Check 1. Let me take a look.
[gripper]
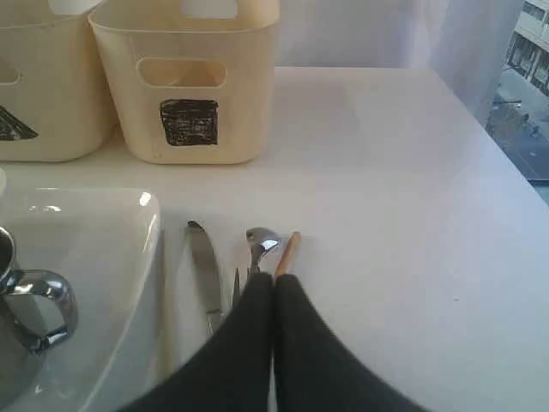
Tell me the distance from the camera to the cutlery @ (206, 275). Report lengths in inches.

13.3in.

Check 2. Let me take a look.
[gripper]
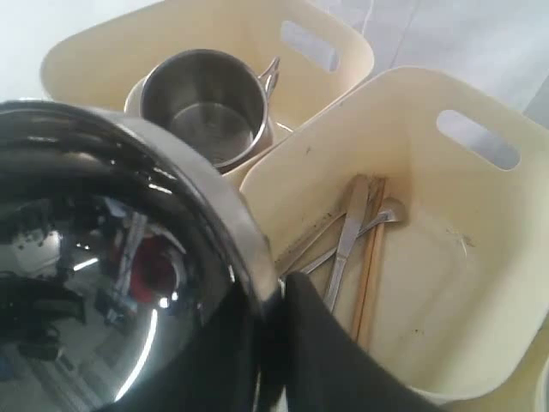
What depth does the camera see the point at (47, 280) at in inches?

5.6in.

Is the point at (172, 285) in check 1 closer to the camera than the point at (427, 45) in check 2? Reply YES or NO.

YES.

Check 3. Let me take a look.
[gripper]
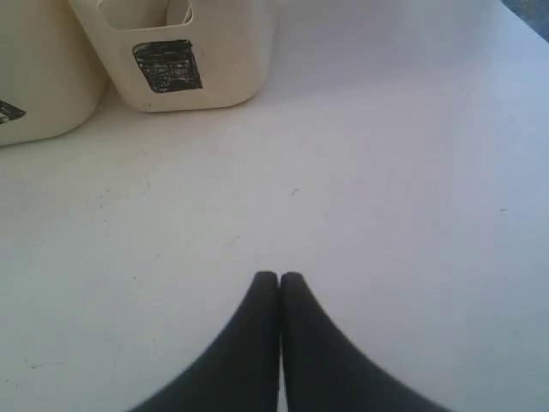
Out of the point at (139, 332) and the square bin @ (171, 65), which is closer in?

The point at (139, 332).

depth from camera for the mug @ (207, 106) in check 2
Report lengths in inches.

13.1in.

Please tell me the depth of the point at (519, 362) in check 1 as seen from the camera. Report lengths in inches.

11.4in.

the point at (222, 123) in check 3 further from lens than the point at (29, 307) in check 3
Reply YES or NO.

YES.

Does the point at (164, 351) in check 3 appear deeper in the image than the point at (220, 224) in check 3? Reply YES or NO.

NO.

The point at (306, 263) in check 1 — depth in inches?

13.8in.

